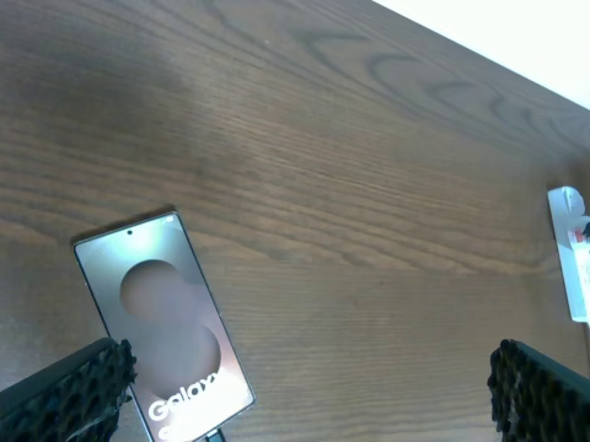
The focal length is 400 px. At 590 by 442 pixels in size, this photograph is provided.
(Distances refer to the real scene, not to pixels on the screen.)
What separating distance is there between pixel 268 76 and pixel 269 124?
0.053 meters

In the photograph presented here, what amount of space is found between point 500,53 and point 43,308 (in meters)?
0.691

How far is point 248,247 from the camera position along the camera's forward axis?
1.148 ft

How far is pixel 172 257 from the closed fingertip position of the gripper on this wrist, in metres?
0.232

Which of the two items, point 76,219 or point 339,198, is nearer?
point 76,219

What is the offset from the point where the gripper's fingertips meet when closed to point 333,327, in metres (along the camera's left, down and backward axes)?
(-0.033, 0.066, -0.277)

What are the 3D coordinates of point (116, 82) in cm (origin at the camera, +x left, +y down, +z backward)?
(14.4, -11.2, -32.8)

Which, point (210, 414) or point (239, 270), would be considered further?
point (239, 270)

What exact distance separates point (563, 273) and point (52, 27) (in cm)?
69.6

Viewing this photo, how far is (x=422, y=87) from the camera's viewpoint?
1.719ft

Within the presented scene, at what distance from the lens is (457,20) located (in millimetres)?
557

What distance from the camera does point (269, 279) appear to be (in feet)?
1.156

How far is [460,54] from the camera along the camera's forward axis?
589mm

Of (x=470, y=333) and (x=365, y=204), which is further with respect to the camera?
(x=470, y=333)

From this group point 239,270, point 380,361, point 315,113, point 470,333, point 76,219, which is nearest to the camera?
point 76,219

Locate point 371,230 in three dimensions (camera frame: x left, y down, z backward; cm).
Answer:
(-8.2, 1.0, -42.2)

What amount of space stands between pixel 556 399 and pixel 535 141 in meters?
0.685

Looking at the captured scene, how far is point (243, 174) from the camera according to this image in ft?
1.196

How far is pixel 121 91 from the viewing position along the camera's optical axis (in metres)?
0.329

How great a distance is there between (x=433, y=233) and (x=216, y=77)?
0.968 ft

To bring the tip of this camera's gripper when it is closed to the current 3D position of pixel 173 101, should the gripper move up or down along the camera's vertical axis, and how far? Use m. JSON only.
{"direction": "up", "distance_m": 0.137}

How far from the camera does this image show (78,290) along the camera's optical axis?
281 mm

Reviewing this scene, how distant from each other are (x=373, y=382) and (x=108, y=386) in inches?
12.94

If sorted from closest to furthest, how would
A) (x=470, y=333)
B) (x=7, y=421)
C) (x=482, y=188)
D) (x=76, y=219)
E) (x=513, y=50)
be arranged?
1. (x=7, y=421)
2. (x=76, y=219)
3. (x=470, y=333)
4. (x=482, y=188)
5. (x=513, y=50)

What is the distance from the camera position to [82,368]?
0.084 m

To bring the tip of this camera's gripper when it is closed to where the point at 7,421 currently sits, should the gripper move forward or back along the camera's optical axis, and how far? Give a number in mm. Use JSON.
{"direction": "back", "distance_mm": 30}

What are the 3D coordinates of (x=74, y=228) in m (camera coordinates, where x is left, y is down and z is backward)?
(0.156, 0.006, -0.289)
